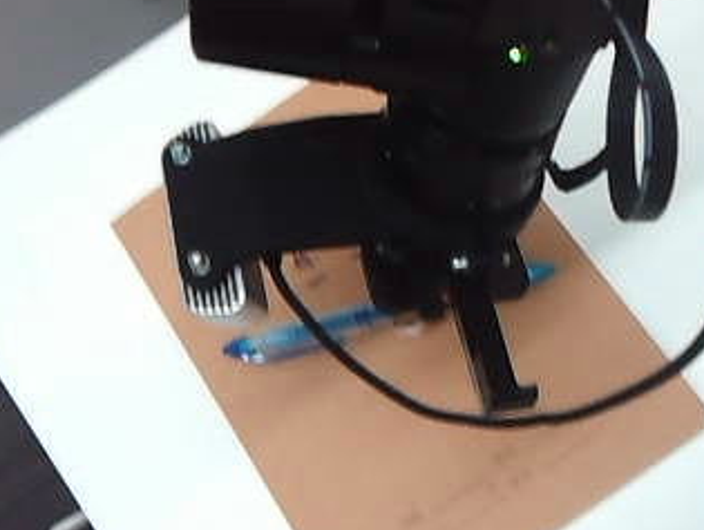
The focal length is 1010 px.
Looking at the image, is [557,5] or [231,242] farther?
[231,242]

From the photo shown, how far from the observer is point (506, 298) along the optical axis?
1.208 ft

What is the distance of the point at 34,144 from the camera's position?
1.845 ft

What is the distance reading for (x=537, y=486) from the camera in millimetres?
432

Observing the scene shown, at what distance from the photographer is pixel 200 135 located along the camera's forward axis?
1.197 feet

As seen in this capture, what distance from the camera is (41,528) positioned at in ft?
4.28

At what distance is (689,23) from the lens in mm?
477

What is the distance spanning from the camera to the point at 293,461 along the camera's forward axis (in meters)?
0.46

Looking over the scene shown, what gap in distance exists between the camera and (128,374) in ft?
1.65

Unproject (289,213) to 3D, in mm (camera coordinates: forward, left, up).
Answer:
(350, 21, 17)

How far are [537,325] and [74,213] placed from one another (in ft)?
0.82

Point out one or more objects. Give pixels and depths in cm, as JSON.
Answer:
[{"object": "notebook", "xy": [457, 464], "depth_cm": 44.4}, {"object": "pen", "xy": [280, 343], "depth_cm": 47.4}]

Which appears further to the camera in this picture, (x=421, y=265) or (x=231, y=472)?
(x=231, y=472)

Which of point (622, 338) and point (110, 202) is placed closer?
point (622, 338)

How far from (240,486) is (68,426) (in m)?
0.10

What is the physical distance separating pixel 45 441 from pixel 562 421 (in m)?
0.25

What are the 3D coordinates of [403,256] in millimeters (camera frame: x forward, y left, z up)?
(358, -18, 3)

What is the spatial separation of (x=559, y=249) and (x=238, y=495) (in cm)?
18.6
